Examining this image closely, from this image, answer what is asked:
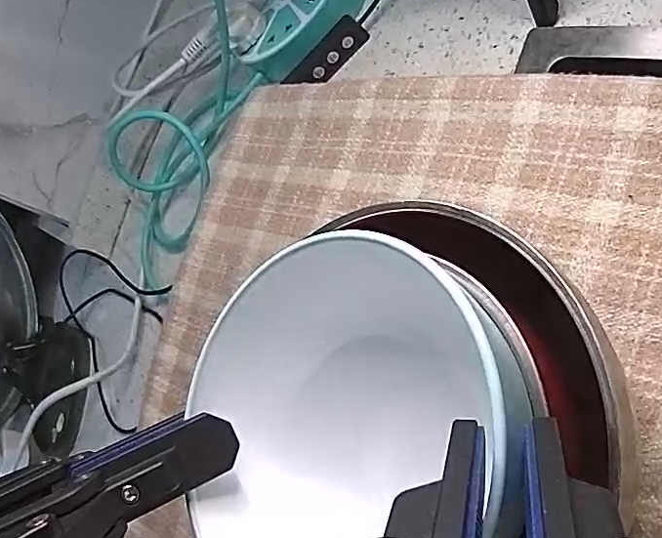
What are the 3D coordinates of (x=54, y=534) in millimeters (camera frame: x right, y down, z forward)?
(-69, 59, 121)

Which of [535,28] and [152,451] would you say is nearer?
[152,451]

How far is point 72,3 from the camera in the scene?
1.606 feet

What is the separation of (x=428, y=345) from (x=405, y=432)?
28mm

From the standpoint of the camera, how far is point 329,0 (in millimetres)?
387

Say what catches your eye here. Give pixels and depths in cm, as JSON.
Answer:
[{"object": "bowl", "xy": [344, 385], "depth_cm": 18.0}]

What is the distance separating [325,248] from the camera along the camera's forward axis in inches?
6.36

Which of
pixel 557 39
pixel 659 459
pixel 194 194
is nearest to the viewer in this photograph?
pixel 659 459

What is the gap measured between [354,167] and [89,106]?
34.8cm

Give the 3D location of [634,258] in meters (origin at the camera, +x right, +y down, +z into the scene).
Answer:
(0.104, -0.004, 0.190)

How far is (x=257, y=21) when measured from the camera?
422mm

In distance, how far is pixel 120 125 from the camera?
0.418m

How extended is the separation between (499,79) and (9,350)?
1.870 feet

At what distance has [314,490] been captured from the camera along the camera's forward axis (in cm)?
18.1

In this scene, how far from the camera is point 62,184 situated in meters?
0.527

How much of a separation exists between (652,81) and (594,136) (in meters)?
0.033

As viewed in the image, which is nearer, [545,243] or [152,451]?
[152,451]

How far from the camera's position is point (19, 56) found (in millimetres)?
469
